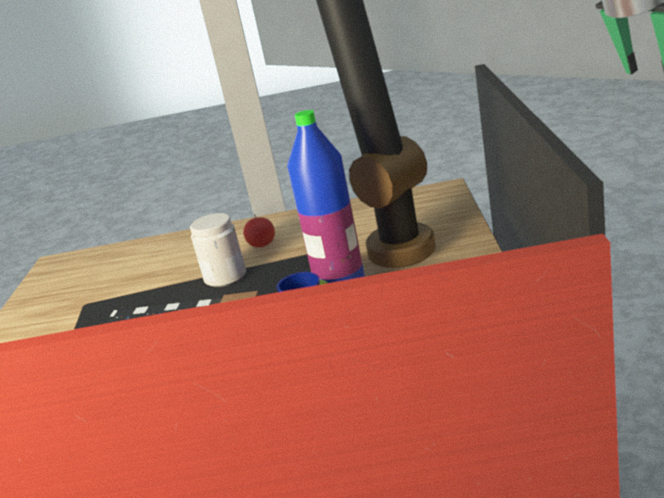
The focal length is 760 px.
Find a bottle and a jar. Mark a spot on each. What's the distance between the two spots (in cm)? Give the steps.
Bottle: pixel (324, 203), depth ≈ 119.5 cm
Jar: pixel (217, 250), depth ≈ 136.0 cm
Gap across the image ≈ 20.5 cm
Depth gap = 136.0 − 119.5 = 16.5 cm
Straight-line distance = √(gap across the image² + depth gap²) = √(20.5² + 16.5²) = 26.3 cm
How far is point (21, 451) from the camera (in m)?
0.825
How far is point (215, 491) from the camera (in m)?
0.856
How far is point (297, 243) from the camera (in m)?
1.506
